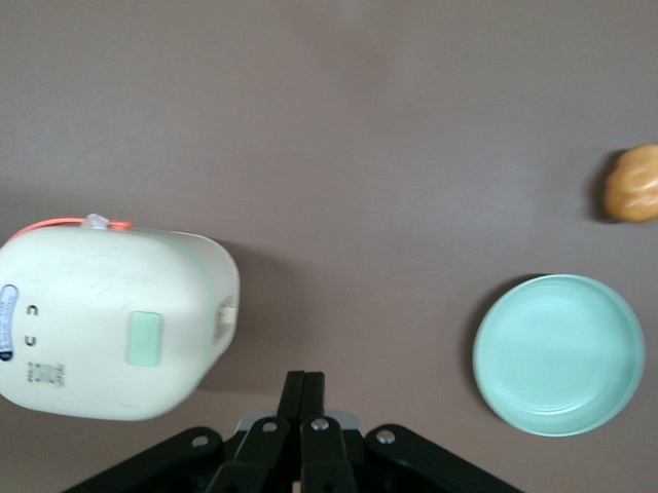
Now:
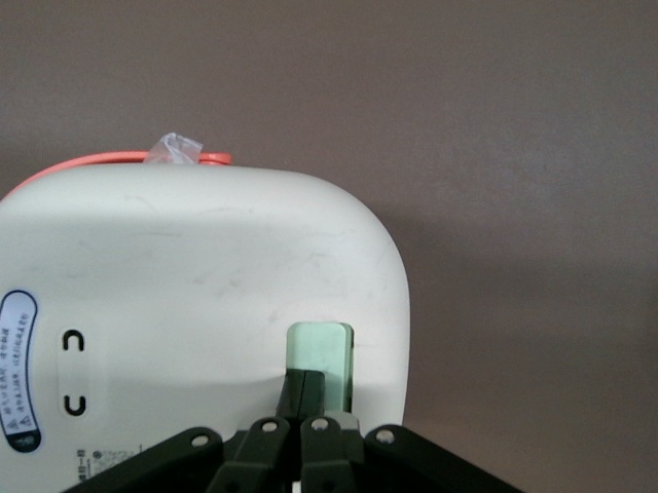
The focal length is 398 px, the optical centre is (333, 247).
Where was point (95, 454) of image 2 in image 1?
[37, 365]
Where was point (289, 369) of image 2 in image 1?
[128, 332]
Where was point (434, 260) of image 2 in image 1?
[288, 286]
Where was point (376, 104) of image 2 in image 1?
[256, 182]
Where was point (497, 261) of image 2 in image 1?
[331, 290]
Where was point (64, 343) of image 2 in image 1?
[28, 311]
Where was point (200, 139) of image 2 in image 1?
[142, 196]
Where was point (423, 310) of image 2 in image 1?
[279, 320]
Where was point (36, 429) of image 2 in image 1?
[11, 350]
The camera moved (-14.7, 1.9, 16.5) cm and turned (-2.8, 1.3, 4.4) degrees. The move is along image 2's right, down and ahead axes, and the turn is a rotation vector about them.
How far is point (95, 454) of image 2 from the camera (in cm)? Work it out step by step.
In image 1: (37, 365)
Lens distortion: small
Without the rotation = (37, 365) rotated by (2.8, -1.3, -4.4) degrees = (37, 369)
Parallax in y = 369 − 454 = -85 px
Pixels from centre = 369 − 247 = 122 px
Depth = (focal length × move down − pixels from centre × move ahead) / parallax = (398 × 1.9 − 122 × 16.5) / (-85) = (756.2 − 2013) / (-85) = -1256.8 / (-85) = 14.8 cm
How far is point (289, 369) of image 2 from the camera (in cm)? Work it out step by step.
In image 1: (128, 332)
Lens distortion: small
Without the rotation = (128, 332) rotated by (2.8, -1.3, -4.4) degrees = (125, 329)
Parallax in x = 125 − 289 = -164 px
Pixels from centre = 125 − 333 = -208 px
Depth = (focal length × move right − pixels from centre × move ahead) / parallax = (398 × (-14.7) − (-208) × 16.5) / (-164) = (-5850.6 − (-3432)) / (-164) = -2418.6 / (-164) = 14.7 cm
